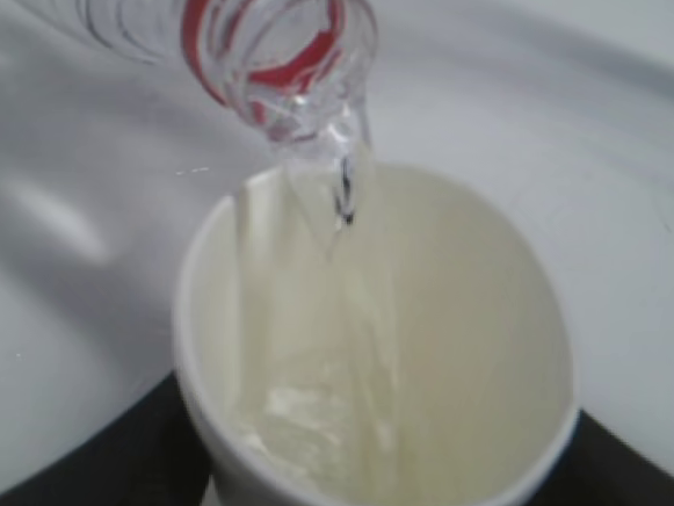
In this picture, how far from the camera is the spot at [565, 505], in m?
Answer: About 0.085 metres.
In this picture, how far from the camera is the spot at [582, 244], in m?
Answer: About 0.246 metres.
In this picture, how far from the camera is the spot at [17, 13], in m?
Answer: About 0.277 metres.
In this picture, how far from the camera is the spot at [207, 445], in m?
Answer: About 0.109 metres.
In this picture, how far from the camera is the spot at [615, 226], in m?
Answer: About 0.256 metres.
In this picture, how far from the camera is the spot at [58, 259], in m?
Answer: About 0.198 metres.
